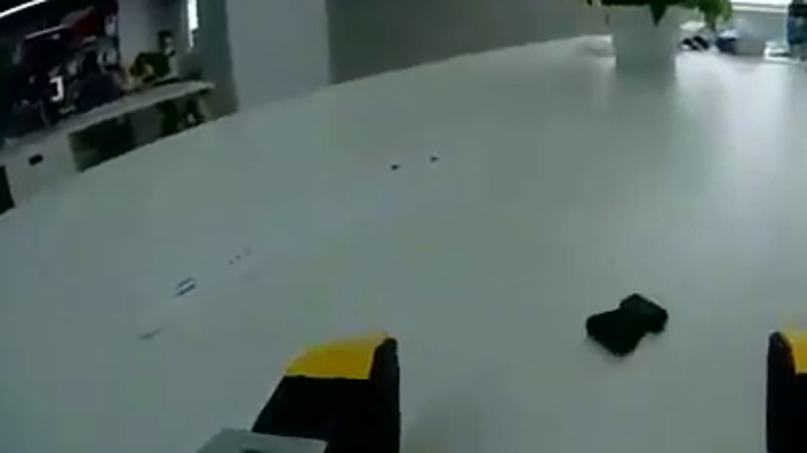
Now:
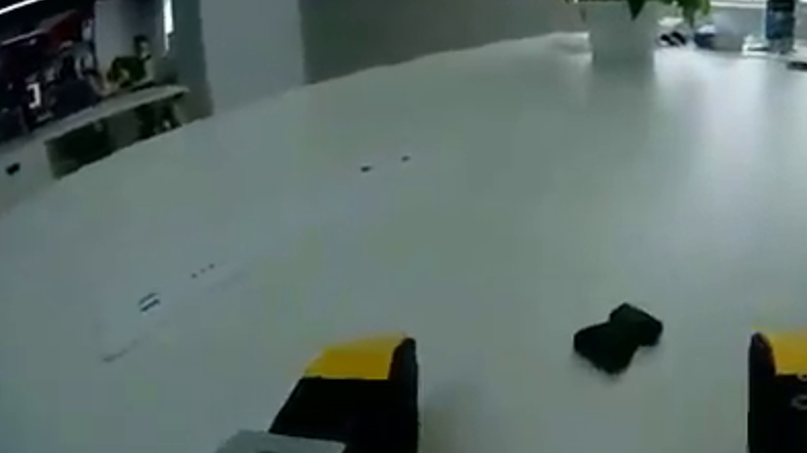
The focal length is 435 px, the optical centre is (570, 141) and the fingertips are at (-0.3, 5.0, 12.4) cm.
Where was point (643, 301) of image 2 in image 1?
[653, 293]
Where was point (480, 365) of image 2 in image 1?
[489, 361]
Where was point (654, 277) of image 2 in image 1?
[667, 278]
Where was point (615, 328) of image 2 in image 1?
[624, 316]
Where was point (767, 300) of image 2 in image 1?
[787, 306]
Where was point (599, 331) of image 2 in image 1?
[609, 317]
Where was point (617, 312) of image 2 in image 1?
[627, 302]
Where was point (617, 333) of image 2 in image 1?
[626, 319]
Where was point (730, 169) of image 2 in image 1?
[750, 175]
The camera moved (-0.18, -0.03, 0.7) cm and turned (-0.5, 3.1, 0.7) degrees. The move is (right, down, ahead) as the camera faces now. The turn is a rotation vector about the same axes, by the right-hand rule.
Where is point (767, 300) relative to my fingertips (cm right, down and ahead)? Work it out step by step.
Match in image 1: (787, 306)
Lens distortion: too large to triangulate
Estimated depth ~ 16.5 cm
Right of the camera ~ 8.5 cm
Down from the camera ~ 6.9 cm
From the fingertips = (right, down, depth) - fingertips = (8.5, 6.9, 16.5) - (-0.3, 5.0, 12.4) = (8.8, 1.9, 4.1) cm
Between the fingers? no
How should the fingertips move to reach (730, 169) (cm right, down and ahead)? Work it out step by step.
Match in image 1: (750, 175)
Lens distortion: too large to triangulate
Estimated depth ~ 31.0 cm
Right of the camera ~ 12.0 cm
Down from the camera ~ 2.1 cm
From the fingertips = (right, down, depth) - fingertips = (12.0, 2.1, 31.0) - (-0.3, 5.0, 12.4) = (12.3, -2.9, 18.6) cm
Between the fingers? no
